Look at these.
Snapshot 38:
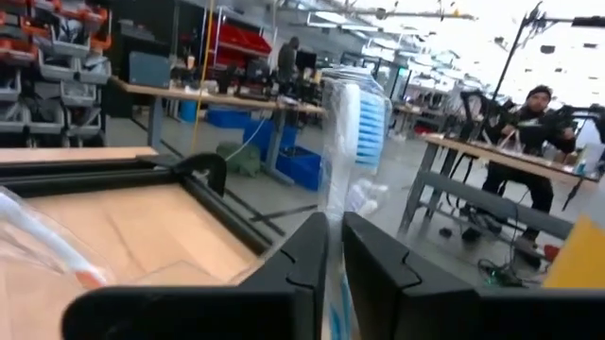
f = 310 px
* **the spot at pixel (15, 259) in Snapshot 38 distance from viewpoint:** 1 ft
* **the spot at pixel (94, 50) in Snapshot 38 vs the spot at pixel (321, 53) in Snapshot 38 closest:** The spot at pixel (94, 50) in Snapshot 38
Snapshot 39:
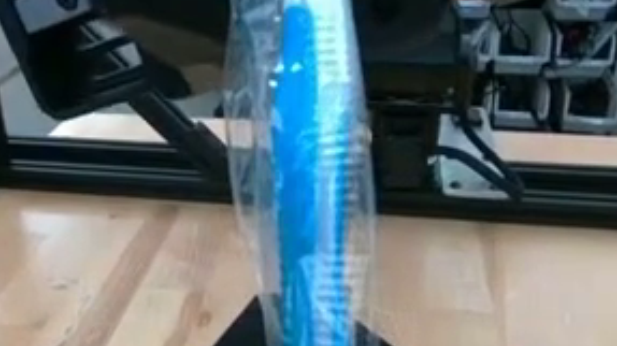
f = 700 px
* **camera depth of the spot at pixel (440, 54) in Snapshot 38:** 16 ft
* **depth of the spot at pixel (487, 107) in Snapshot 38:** 8 ft
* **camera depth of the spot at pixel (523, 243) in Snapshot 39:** 2 ft
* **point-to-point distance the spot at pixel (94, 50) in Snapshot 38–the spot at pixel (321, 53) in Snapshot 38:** 14 ft
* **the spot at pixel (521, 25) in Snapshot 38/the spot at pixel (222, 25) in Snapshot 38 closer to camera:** The spot at pixel (521, 25) in Snapshot 38
